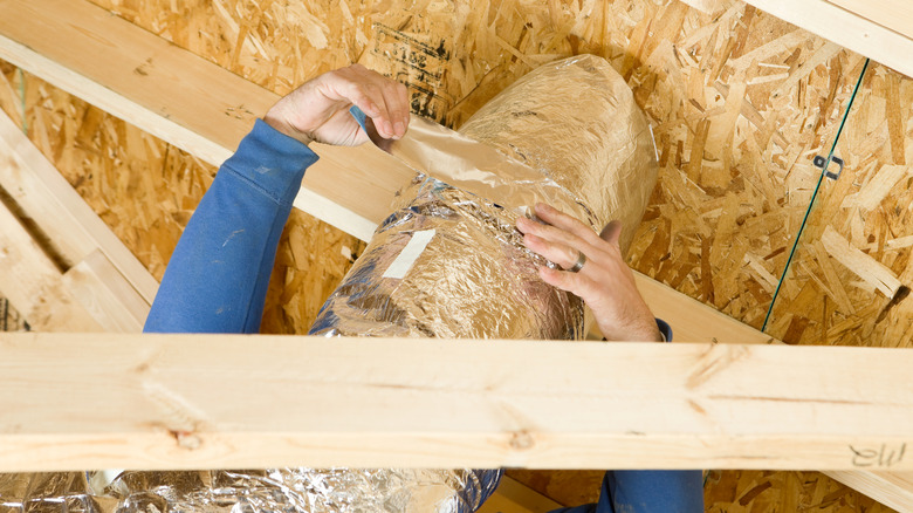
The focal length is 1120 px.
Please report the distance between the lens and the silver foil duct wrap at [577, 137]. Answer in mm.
1608 millimeters

